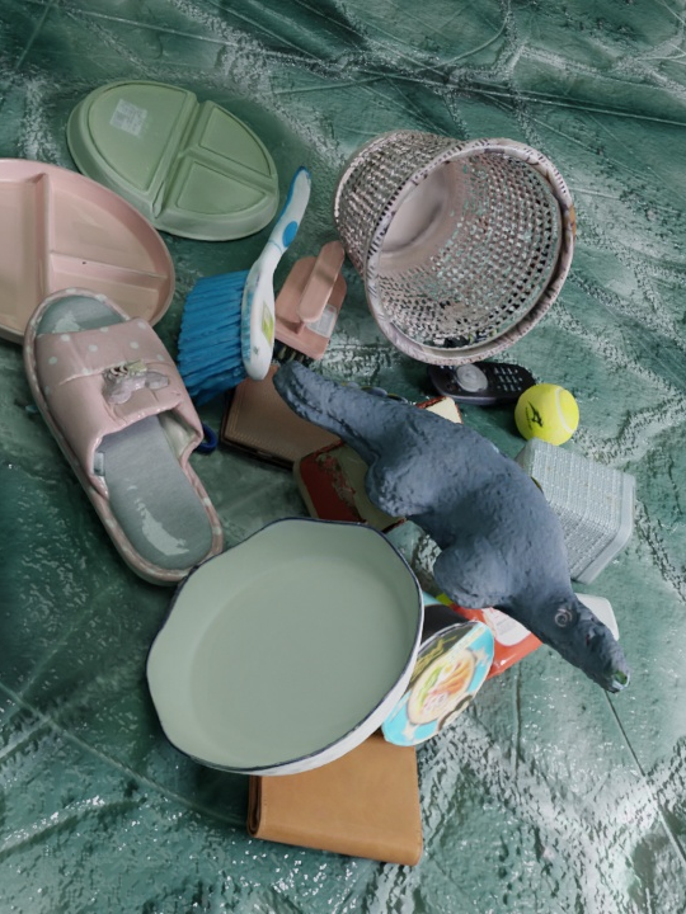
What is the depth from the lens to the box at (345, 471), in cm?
102.2
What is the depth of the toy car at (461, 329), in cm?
124.6
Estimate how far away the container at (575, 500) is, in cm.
110.3
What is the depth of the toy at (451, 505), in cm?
91.6
